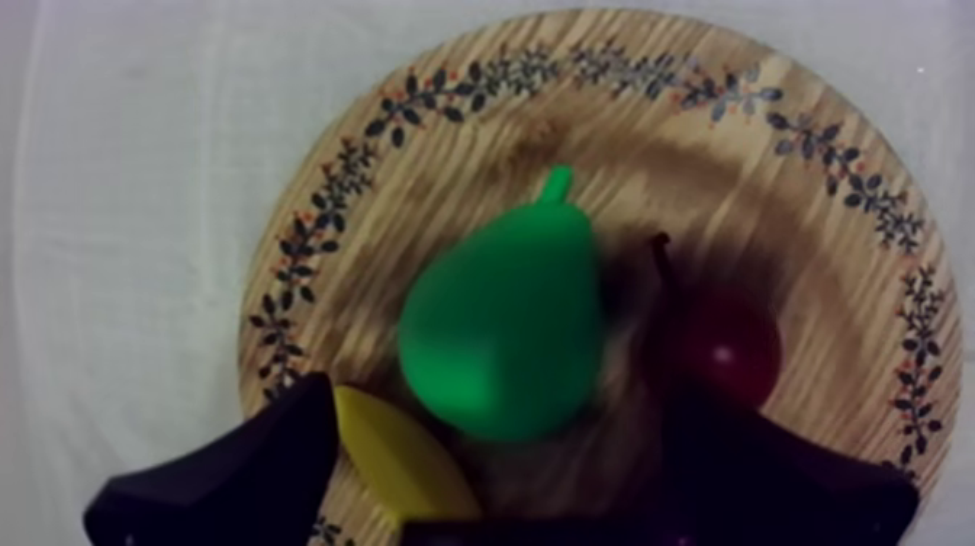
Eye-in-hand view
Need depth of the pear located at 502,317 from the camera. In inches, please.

Roughly 6.4 in from the viewpoint.

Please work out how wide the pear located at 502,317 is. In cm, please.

The pear located at 502,317: about 7.1 cm.

